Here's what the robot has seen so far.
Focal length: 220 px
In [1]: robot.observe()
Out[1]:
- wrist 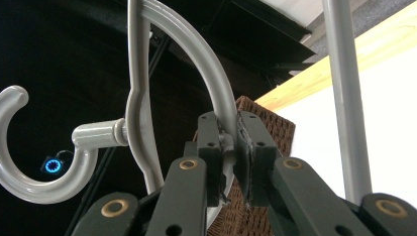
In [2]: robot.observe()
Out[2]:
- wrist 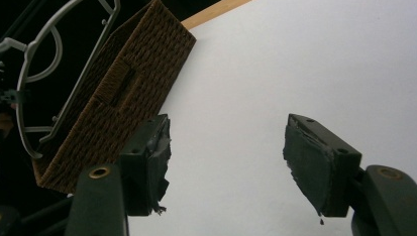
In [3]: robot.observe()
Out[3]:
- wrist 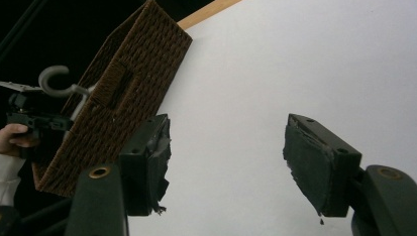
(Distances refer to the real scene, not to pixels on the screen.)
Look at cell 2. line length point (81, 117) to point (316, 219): 343 mm.
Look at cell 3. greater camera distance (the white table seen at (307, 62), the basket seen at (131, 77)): The basket.
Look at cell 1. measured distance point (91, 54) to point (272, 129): 1211 mm.
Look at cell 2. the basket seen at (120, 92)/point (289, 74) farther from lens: The basket seen at (120, 92).
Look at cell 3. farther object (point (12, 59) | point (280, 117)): Point (12, 59).
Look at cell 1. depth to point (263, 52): 1522 mm.
